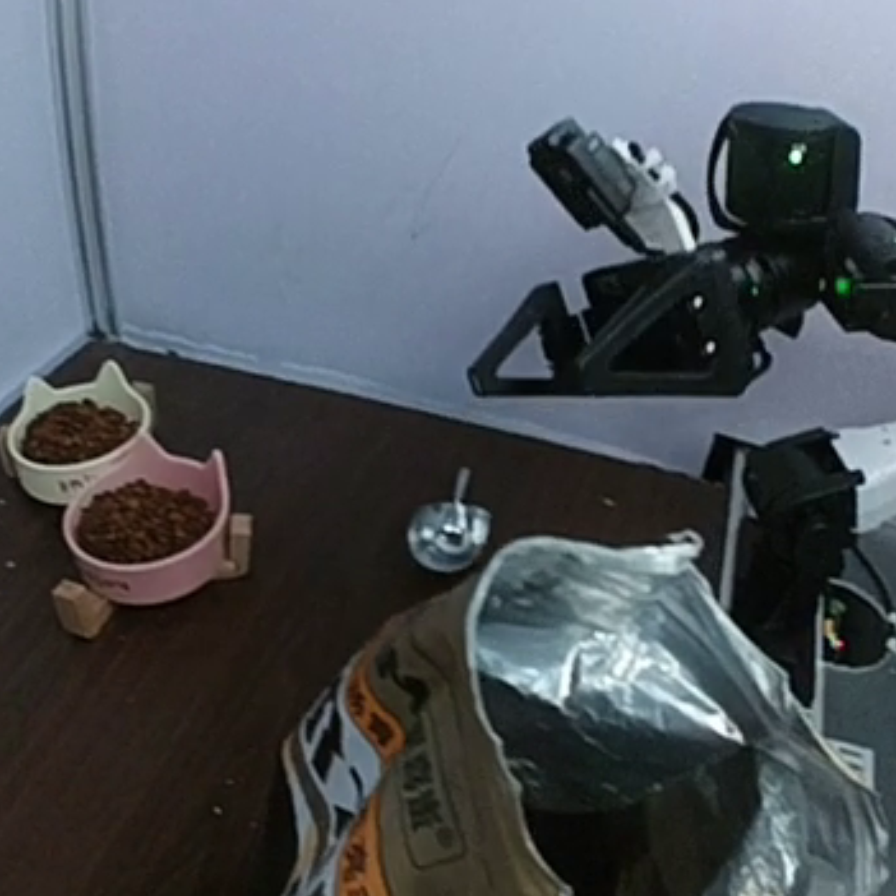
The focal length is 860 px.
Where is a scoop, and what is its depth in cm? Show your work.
Pixel: (448, 534)
Endpoints: (417, 563), (479, 505)
Size in the image = √((479 − 417)² + (563 − 505)²) = 85 px
Actual size ≈ 6.8 cm
Depth = focal length × actual size / size in the image = 860 × 6.8 / 85 = 68.8 cm
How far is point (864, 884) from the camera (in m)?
0.214
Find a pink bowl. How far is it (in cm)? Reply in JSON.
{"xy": [156, 583], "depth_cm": 57.0}
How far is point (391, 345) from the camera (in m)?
0.858
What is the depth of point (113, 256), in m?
0.878
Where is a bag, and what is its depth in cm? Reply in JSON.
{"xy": [565, 825], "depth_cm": 33.8}
